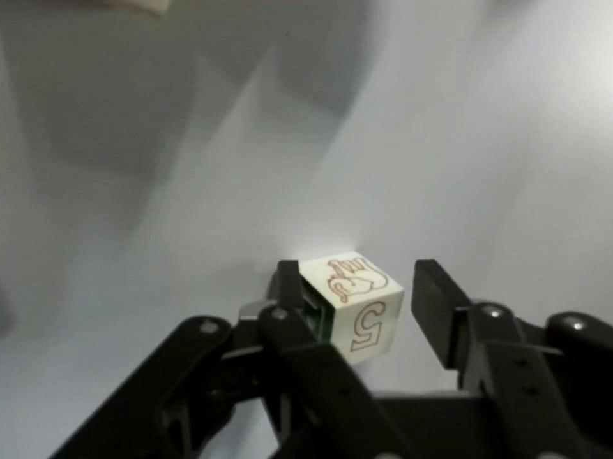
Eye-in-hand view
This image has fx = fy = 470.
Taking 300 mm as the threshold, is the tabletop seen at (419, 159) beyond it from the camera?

no

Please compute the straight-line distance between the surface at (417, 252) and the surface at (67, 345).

142 mm

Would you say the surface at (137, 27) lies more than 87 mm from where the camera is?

yes

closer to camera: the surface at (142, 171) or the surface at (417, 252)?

the surface at (142, 171)

